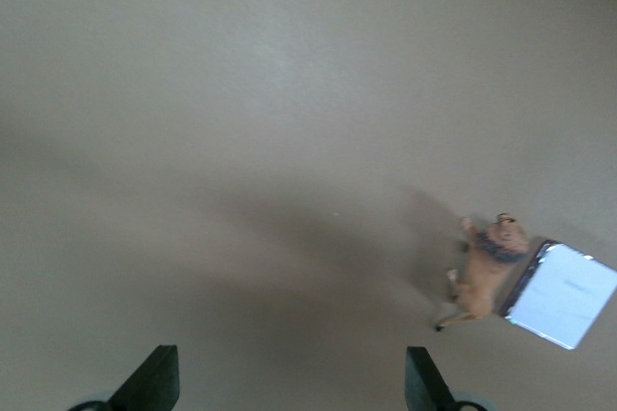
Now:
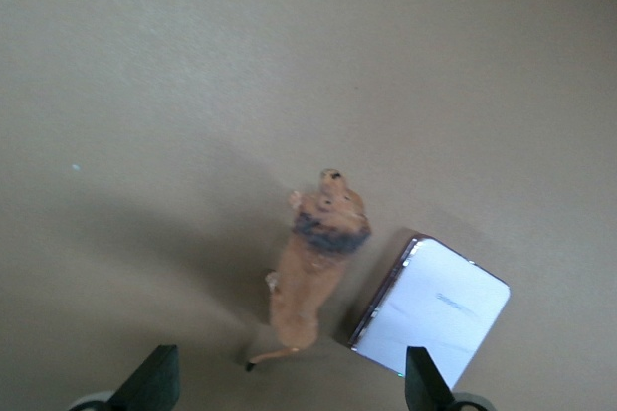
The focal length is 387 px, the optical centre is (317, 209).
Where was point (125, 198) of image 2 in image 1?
[362, 229]
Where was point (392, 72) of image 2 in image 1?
[529, 133]
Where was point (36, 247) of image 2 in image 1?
[313, 261]
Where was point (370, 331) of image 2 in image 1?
[518, 306]
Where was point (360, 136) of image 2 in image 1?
[508, 178]
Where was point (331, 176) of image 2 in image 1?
[509, 220]
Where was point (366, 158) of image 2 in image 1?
[512, 192]
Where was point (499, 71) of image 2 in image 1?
[610, 121]
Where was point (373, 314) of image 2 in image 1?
[519, 295]
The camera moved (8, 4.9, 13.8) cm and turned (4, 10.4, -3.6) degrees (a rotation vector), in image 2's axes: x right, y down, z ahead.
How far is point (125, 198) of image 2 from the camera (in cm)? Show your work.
In image 1: (362, 229)
Lens distortion: small
Corrected for the turn = (362, 229) rotated by (-4, -10.4, 3.6) degrees = (289, 257)
Parallax in x = 289 - 125 = 164 px
Pixels from centre = 289 - 317 = -28 px
Depth = (focal length · move right - pixels from centre · move ahead) / parallax = (387 · 8 - (-28) · 13.8) / 164 = (3096 - (-386.4)) / 164 = 3482.4 / 164 = 21.2 cm
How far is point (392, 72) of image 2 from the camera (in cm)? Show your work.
In image 1: (529, 133)
Lens distortion: small
Corrected for the turn = (529, 133) rotated by (-4, -10.4, 3.6) degrees = (447, 176)
Parallax in y = 176 - 72 = 104 px
Pixels from centre = 176 - 209 = -33 px
Depth = (focal length · move down - pixels from centre · move ahead) / parallax = (387 · 4.9 - (-33) · 13.8) / 104 = (1896.3 - (-455.4)) / 104 = 2351.7 / 104 = 22.6 cm
